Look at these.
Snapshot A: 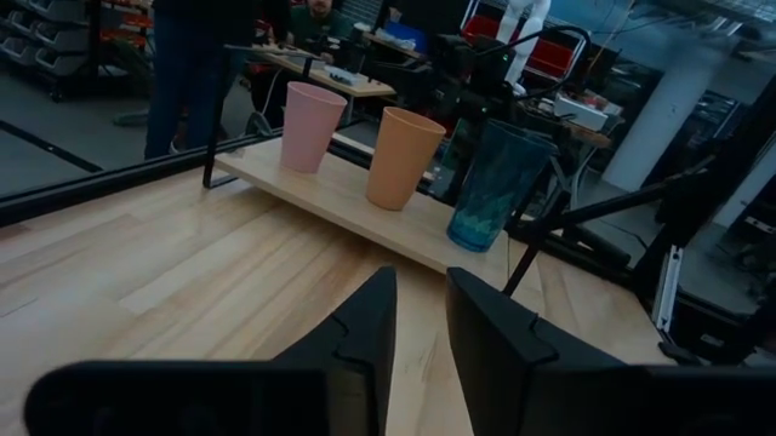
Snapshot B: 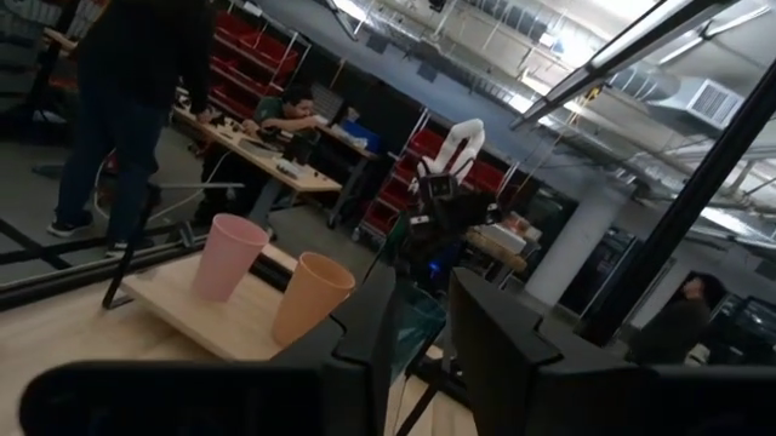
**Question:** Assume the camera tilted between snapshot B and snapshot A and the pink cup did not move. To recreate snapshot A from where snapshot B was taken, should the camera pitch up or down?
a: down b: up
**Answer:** a: down

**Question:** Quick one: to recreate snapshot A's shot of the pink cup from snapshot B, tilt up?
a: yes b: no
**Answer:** b: no

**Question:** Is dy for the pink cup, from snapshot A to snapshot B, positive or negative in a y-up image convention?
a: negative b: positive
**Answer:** a: negative

